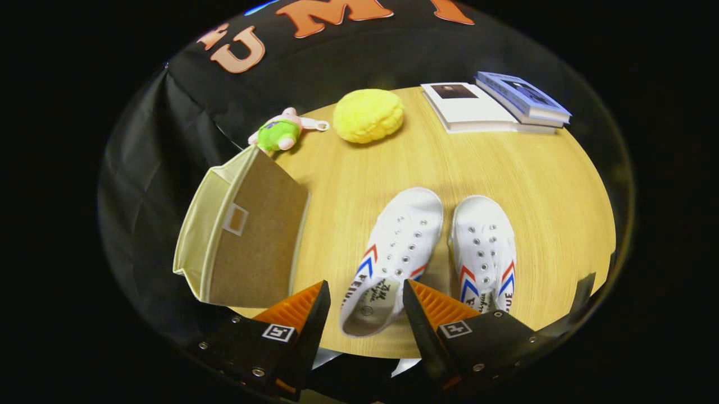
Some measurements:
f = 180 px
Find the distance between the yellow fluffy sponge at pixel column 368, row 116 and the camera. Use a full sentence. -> The camera is separated from the yellow fluffy sponge at pixel column 368, row 116 by 0.309m.
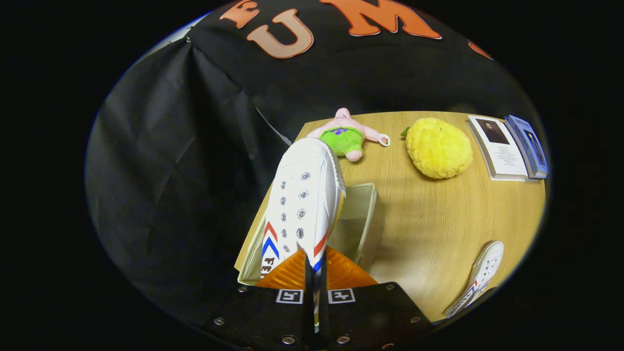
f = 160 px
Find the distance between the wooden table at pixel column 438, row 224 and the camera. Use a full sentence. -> The camera is separated from the wooden table at pixel column 438, row 224 by 0.265m.
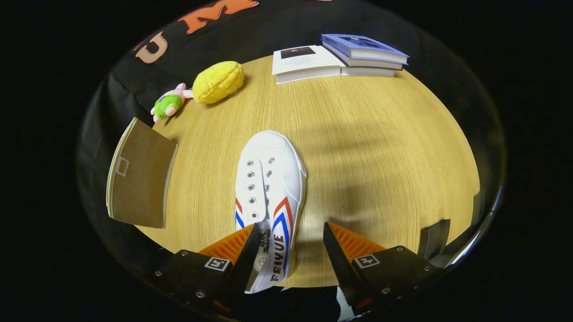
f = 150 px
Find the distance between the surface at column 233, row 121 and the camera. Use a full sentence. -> The camera is separated from the surface at column 233, row 121 by 0.292m.
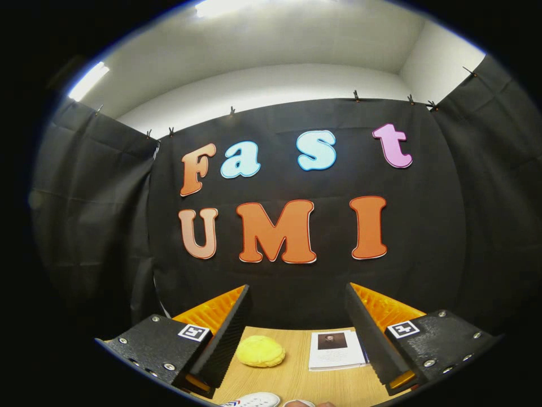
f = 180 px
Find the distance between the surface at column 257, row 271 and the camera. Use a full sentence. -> The camera is separated from the surface at column 257, row 271 by 0.864m.
